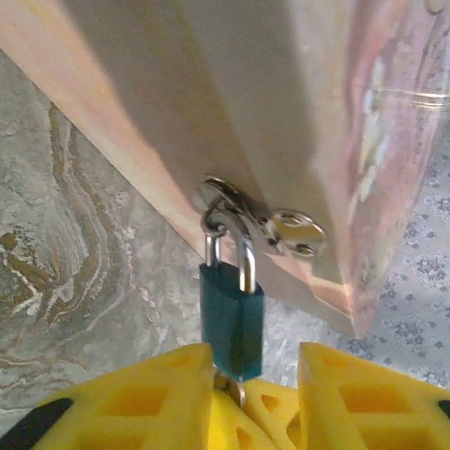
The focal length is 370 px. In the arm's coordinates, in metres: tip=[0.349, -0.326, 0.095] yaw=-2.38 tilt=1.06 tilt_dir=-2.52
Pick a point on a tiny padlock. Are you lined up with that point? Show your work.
Tiny padlock: at (231, 291)
Where the gripper would land, going straight down: (61, 269)
Offset right in the picture ≈ -0.001 m
Offset up in the picture ≈ 0.023 m (measured in the arm's xy plane; from this camera angle, the point appears below the landing spot)
Picture right, in the arm's axes = (cos(yaw), sin(yaw)) = (cos(-2.38), sin(-2.38)) = (-0.724, -0.690)
Picture up, in the arm's axes = (-sin(yaw), cos(yaw)) = (0.690, -0.724)
Move = offset right · picture right + offset up · picture up = -0.001 · (-0.724, -0.690) + 0.023 · (0.690, -0.724) = (0.017, -0.016) m
Goal = tip + move = (0.349, -0.326) + (0.017, -0.016) = (0.366, -0.342) m
Length of the move = √(0.017² + (-0.016)²) = 0.023 m
Lined up (within 0.02 m)? 0.023 ≥ 0.02, so no
